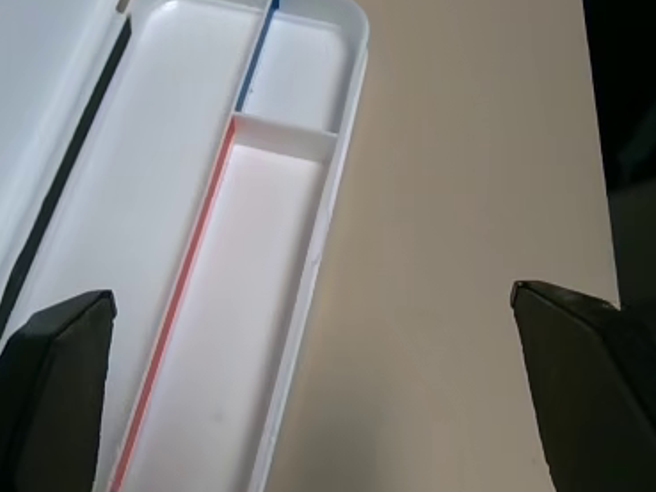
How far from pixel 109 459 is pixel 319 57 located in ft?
0.525

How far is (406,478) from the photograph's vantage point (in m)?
0.198

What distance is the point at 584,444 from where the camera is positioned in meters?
0.099

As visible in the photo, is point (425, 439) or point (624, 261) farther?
point (624, 261)

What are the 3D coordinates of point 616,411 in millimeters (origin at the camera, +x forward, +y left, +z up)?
(91, -36, -21)

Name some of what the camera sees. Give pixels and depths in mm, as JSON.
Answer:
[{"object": "tray", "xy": [226, 318], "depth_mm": 209}]

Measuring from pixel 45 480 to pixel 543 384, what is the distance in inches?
3.00

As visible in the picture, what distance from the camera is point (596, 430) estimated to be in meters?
0.096

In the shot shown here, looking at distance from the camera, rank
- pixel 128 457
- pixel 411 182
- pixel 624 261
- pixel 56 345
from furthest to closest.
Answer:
pixel 624 261 > pixel 411 182 > pixel 128 457 > pixel 56 345

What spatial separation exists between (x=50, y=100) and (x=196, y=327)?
8.9cm

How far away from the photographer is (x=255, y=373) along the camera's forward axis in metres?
0.202

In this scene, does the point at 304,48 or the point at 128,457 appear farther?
the point at 304,48

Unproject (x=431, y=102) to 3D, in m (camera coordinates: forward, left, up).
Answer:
(0.265, -0.037, 0.053)

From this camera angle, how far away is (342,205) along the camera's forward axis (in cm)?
23.9

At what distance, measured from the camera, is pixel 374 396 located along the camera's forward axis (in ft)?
0.684

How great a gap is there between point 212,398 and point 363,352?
0.049m

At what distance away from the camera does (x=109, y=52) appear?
0.243 m

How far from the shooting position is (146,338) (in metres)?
0.201
